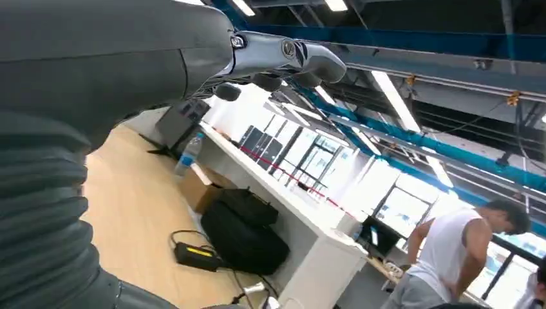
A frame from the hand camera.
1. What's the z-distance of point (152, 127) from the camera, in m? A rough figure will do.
1.60
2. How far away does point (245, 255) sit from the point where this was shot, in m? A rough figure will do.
0.76
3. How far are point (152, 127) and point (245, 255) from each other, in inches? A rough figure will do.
45
